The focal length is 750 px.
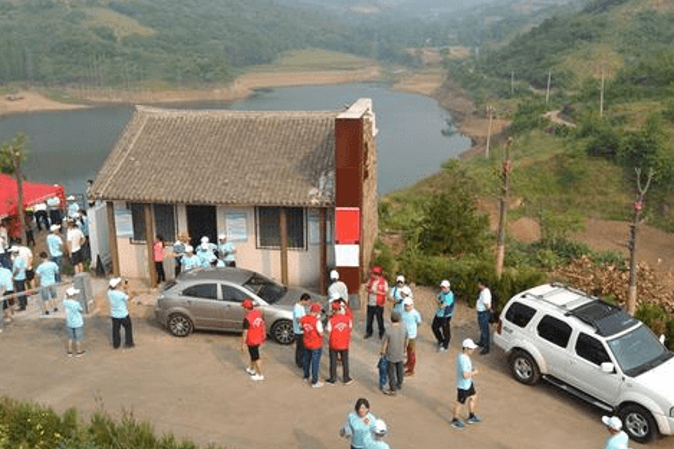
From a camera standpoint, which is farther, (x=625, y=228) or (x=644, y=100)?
(x=644, y=100)

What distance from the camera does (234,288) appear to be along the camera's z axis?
15701mm

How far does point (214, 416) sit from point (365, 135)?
879 centimetres

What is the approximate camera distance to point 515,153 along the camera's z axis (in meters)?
53.4

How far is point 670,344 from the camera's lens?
14193 mm

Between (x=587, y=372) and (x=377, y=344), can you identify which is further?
(x=377, y=344)

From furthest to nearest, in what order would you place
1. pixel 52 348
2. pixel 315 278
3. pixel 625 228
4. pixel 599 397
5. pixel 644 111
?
pixel 644 111
pixel 625 228
pixel 315 278
pixel 52 348
pixel 599 397

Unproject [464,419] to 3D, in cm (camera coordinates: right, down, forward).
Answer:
(216, 329, 1256)

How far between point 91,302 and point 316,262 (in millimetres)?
5457

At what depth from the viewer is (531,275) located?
55.5ft

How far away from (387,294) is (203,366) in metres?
4.10

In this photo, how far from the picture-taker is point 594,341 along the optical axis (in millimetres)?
12461

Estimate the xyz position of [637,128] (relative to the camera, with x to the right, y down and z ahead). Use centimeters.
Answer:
(1915, -608, 4797)

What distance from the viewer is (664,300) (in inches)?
701

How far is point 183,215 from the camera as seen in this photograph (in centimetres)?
1916

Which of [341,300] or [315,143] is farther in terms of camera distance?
[315,143]

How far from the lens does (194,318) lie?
15.9 m

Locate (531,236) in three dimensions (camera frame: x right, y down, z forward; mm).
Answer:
(8394, 532, 32420)

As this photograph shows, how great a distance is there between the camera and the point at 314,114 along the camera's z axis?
20.6 metres

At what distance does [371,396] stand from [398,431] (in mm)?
1282

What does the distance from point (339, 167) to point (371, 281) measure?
2.99 metres

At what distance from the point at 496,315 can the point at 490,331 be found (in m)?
0.61

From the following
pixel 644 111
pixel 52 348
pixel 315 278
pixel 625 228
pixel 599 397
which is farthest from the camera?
pixel 644 111
